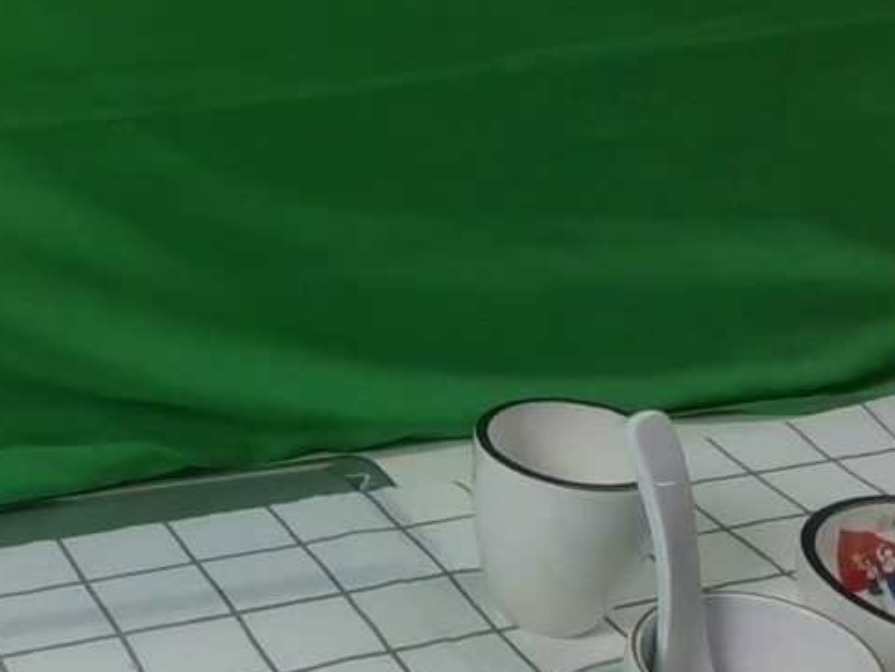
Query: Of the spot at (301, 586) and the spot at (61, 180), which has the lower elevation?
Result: the spot at (301, 586)
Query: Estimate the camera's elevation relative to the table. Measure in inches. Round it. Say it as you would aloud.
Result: fourteen inches
